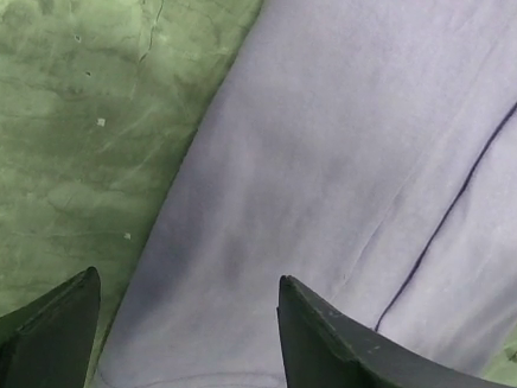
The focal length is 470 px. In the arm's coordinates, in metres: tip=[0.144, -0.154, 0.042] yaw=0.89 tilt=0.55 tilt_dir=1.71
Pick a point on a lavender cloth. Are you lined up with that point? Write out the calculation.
Lavender cloth: pixel (388, 59)
Where the gripper would land: (157, 236)
Offset right in the image: about 0.093 m
Offset up in the image: about 0.060 m
Image right, in the arm's axes = (cos(yaw), sin(yaw)) = (cos(0.89), sin(0.89)) = (0.629, 0.777)
Image up, in the arm's axes = (-sin(yaw), cos(yaw)) = (-0.777, 0.629)
Move = offset right * image right + offset up * image up = 0.093 * (0.629, 0.777) + 0.060 * (-0.777, 0.629) = (0.012, 0.110) m
Target = tip + move = (0.144, -0.154) + (0.012, 0.110) = (0.156, -0.044) m
Length of the move = sqrt(0.012^2 + 0.110^2) = 0.111 m
Lined up (within 0.02 m)? 0.111 >= 0.02, so no
